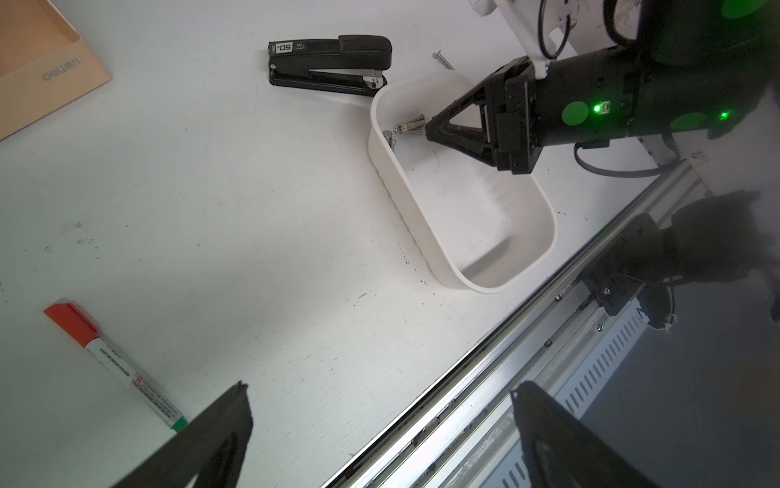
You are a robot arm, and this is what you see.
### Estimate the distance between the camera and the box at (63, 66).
approx. 9.8 in

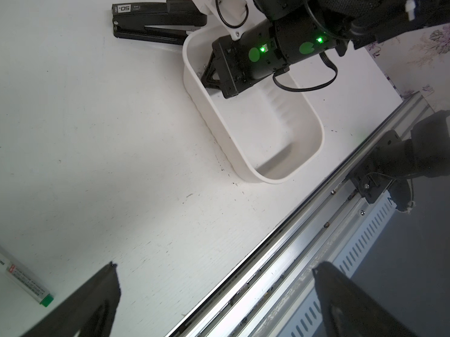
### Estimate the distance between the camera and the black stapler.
approx. 12.2 in

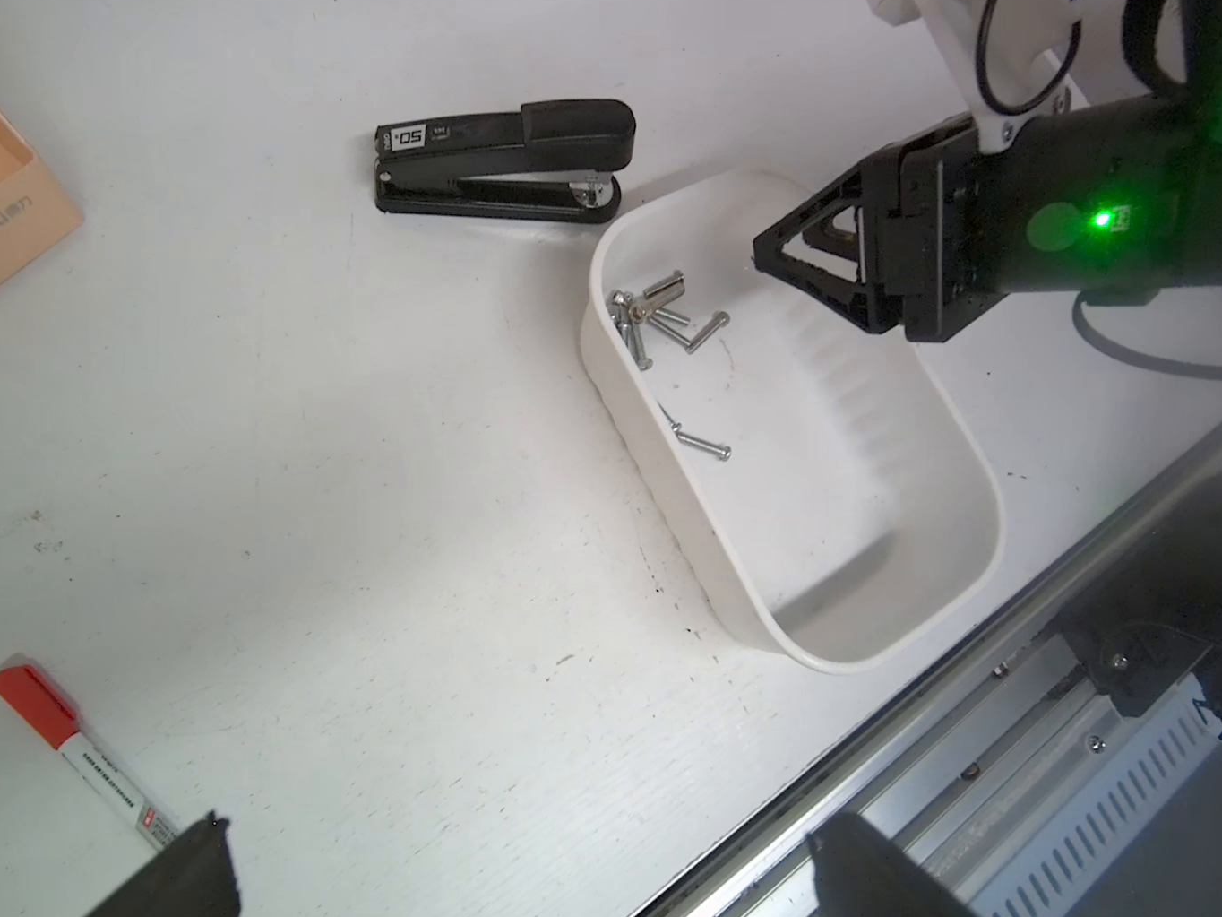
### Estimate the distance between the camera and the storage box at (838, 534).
approx. 14.5 in

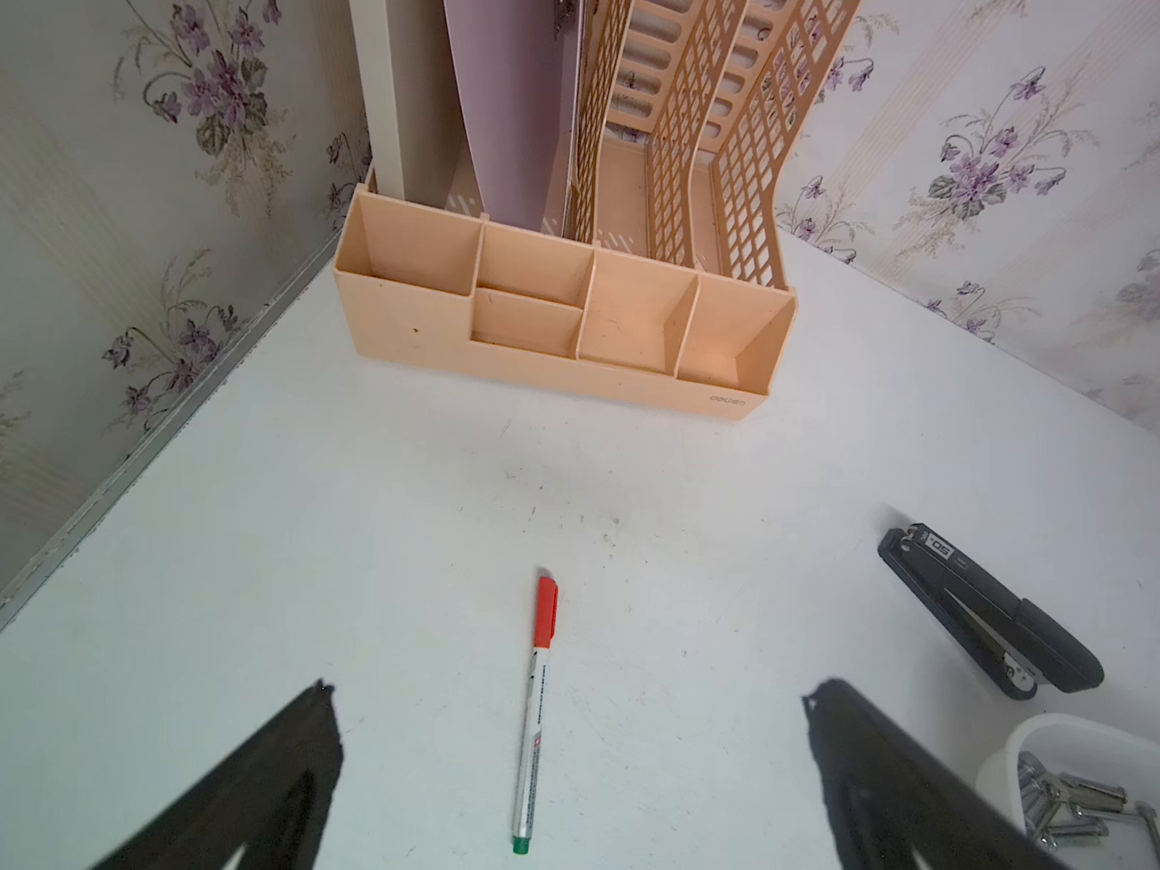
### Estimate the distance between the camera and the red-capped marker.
approx. 12.9 in

